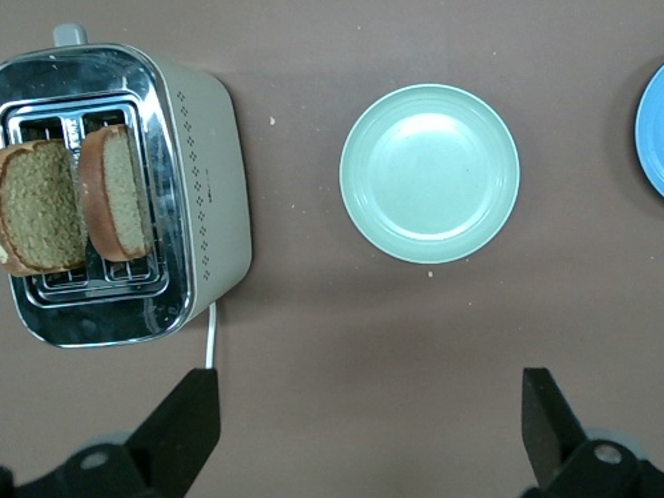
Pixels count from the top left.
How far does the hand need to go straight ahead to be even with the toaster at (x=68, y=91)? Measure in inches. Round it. 10
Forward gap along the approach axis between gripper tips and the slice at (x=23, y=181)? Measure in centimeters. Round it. 23
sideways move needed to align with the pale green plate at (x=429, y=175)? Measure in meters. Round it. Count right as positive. 0.04
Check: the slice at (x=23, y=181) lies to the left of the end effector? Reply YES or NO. YES.
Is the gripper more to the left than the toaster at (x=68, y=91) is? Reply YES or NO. NO.
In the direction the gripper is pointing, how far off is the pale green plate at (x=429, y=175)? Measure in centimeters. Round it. 43
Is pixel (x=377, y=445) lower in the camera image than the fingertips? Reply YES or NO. YES.
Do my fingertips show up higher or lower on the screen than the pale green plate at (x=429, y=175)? Lower.
